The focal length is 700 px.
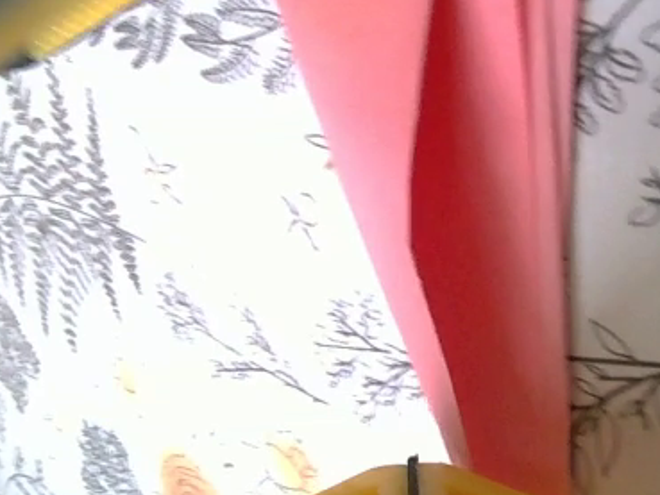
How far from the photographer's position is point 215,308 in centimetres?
14.8

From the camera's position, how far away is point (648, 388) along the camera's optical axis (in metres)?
0.076

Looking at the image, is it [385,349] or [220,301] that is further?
[220,301]

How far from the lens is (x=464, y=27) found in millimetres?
79

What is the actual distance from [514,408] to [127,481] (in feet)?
0.545

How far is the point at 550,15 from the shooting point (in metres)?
0.072

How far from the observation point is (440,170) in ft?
0.287

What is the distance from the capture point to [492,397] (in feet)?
0.300

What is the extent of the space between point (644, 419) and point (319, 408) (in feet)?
0.212

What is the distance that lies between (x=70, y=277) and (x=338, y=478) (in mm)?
114

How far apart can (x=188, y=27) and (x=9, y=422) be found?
251 millimetres

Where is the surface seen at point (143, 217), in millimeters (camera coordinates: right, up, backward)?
(-41, 7, -161)

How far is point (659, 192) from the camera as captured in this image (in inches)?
2.71

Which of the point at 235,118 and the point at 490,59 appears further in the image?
the point at 235,118

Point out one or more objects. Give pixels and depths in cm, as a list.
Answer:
- folded paper [490, 161]: 8.1 cm

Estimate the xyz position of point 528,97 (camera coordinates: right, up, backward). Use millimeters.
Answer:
(22, 17, -76)

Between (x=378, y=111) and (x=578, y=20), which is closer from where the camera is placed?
(x=578, y=20)

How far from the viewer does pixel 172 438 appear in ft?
0.609
